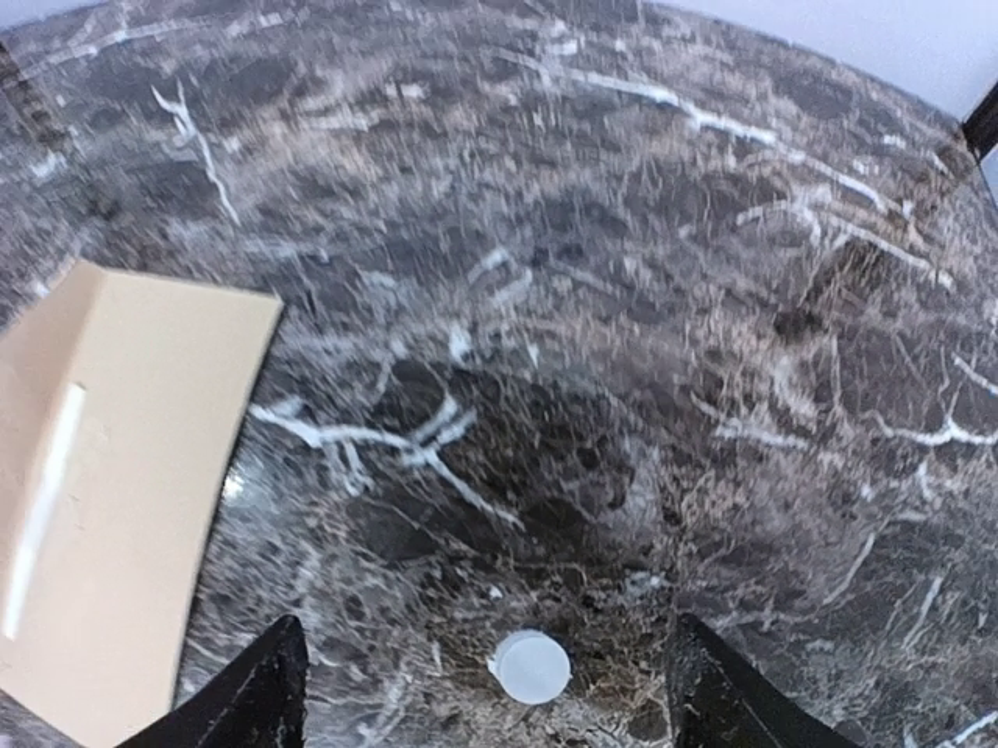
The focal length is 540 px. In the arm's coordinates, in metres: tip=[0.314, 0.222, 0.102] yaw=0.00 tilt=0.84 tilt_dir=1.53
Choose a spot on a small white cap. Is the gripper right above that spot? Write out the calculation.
Small white cap: pixel (532, 666)
Going straight down, the gripper lands at: (475, 618)
Error right in the image ≈ 0.018 m
Error up in the image ≈ -0.015 m
Image right, in the arm's axes = (cos(yaw), sin(yaw)) = (cos(0.00), sin(0.00)) = (1.000, 0.000)
Image up, in the arm's axes = (-sin(yaw), cos(yaw)) = (0.000, 1.000)
Move = error right · image right + error up · image up = 0.018 · (1.000, 0.000) + (-0.015) · (0.000, 1.000) = (0.018, -0.015) m
Target = tip + move = (0.314, 0.222) + (0.018, -0.015) = (0.332, 0.207) m
Length of the move = √(0.018² + (-0.015)²) = 0.023 m
Lined up (within 0.02 m)? 0.023 ≥ 0.02, so no
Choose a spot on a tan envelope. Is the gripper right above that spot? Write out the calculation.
Tan envelope: pixel (130, 370)
Going straight down, the gripper lands at: (475, 618)
Error right in the image ≈ -0.158 m
Error up in the image ≈ 0.095 m
Image right, in the arm's axes = (cos(yaw), sin(yaw)) = (cos(0.00), sin(0.00)) = (1.000, 0.000)
Image up, in the arm's axes = (-sin(yaw), cos(yaw)) = (0.000, 1.000)
Move = error right · image right + error up · image up = -0.158 · (1.000, 0.000) + 0.095 · (0.000, 1.000) = (-0.158, 0.095) m
Target = tip + move = (0.314, 0.222) + (-0.158, 0.095) = (0.156, 0.317) m
Length of the move = √((-0.158)² + 0.095²) = 0.184 m
Lined up (within 0.02 m)? 0.184 ≥ 0.02, so no
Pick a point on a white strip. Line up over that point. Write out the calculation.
White strip: pixel (67, 421)
Going straight down, the gripper lands at: (475, 618)
Error right in the image ≈ -0.191 m
Error up in the image ≈ 0.069 m
Image right, in the arm's axes = (cos(yaw), sin(yaw)) = (cos(0.00), sin(0.00)) = (1.000, 0.000)
Image up, in the arm's axes = (-sin(yaw), cos(yaw)) = (0.000, 1.000)
Move = error right · image right + error up · image up = -0.191 · (1.000, 0.000) + 0.069 · (0.000, 1.000) = (-0.191, 0.069) m
Target = tip + move = (0.314, 0.222) + (-0.191, 0.069) = (0.123, 0.291) m
Length of the move = √((-0.191)² + 0.069²) = 0.203 m
Lined up to begin with (within 0.02 m)? 0.203 ≥ 0.02, so no
